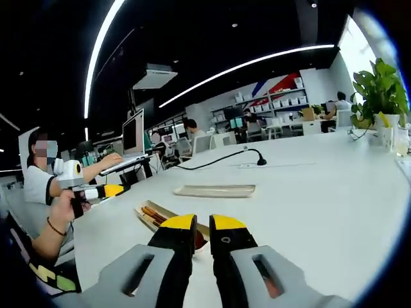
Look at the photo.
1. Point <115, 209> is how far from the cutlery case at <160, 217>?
8.2 inches
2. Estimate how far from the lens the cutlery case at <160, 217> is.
10.2 inches
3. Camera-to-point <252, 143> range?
38.2 inches
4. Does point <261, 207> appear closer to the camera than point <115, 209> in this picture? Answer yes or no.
Yes
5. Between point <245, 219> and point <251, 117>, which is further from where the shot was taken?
Point <251, 117>
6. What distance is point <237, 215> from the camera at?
8.9 inches
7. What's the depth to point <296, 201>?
7.9 inches
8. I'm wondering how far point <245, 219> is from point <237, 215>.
0.8 inches
